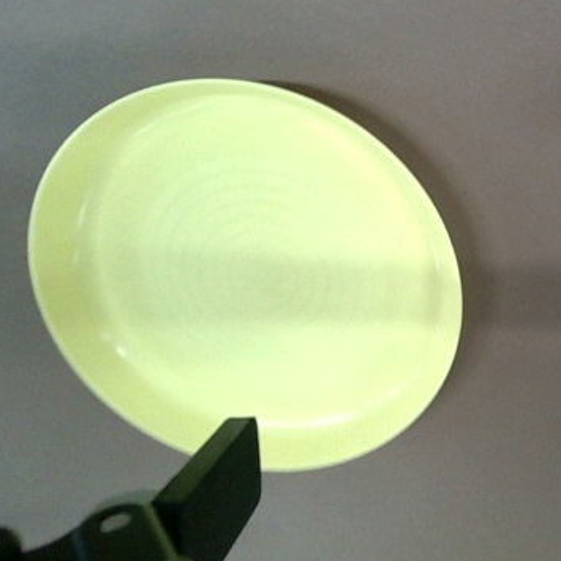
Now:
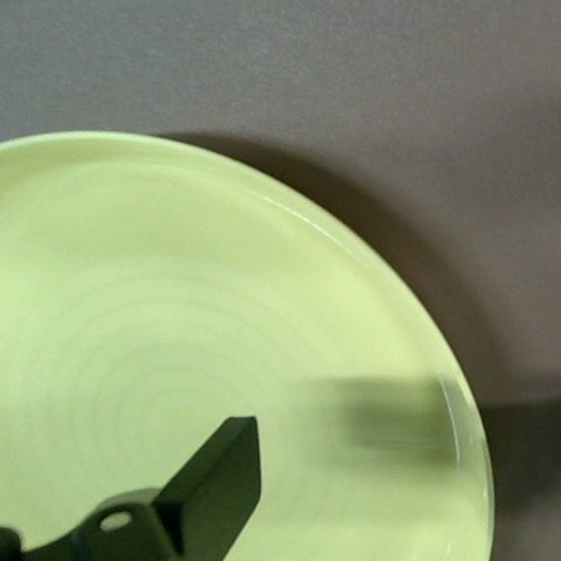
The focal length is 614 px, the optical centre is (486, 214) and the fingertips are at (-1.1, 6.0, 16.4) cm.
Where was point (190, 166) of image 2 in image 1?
[285, 102]
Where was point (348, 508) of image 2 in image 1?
[366, 326]
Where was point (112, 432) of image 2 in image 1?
[210, 268]
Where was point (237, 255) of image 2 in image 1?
[309, 161]
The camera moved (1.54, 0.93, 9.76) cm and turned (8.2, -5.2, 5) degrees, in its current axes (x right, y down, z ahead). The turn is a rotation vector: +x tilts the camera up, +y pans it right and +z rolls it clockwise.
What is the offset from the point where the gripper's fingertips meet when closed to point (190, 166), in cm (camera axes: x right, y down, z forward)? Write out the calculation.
In image 1: (285, 102)
Lens distortion: small
Corrected for the turn = (285, 102) rotated by (-8.2, 5.2, -5) degrees = (343, 207)
Shift in x = 343 - 190 = 153 px
Pixels from centre = 343 - 486 = -143 px
Depth = (focal length × move right - pixels from centre × move ahead) / shift = (614 × 1.54 - (-143) × 9.76) / 153 = (945.56 - (-1395.68)) / 153 = 2341.24 / 153 = 15.3 cm
Right of the camera = (x - centre x) × depth / focal length = (190 - 486) × 15.3 / 614 = -7.4 cm
Down from the camera = (y - centre y) × depth / focal length = (166 - 214) × 15.3 / 614 = -1.2 cm
Offset = (right, down, depth) - fingertips = (-7.4, -1.2, 15.3) - (-1.1, 6.0, 16.4) = (-6.3, -7.2, -1.1) cm
Is that point where the fingertips would close? no
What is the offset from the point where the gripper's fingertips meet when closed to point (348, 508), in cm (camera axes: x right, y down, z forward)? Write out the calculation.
In image 1: (366, 326)
Lens distortion: small
Corrected for the turn = (366, 326) rotated by (-8.2, 5.2, -5) degrees = (434, 426)
Shift in x = 434 - 348 = 86 px
Pixels from centre = 434 - 486 = -52 px
Depth = (focal length × move right - pixels from centre × move ahead) / shift = (614 × 1.54 - (-52) × 9.76) / 86 = (945.56 - (-507.52)) / 86 = 1453.08 / 86 = 16.9 cm
Right of the camera = (x - centre x) × depth / focal length = (348 - 486) × 16.9 / 614 = -3.8 cm
Down from the camera = (y - centre y) × depth / focal length = (508 - 214) × 16.9 / 614 = 8.1 cm
Offset = (right, down, depth) - fingertips = (-3.8, 8.1, 16.9) - (-1.1, 6.0, 16.4) = (-2.7, 2.1, 0.5) cm
Is that point where the fingertips would close? no
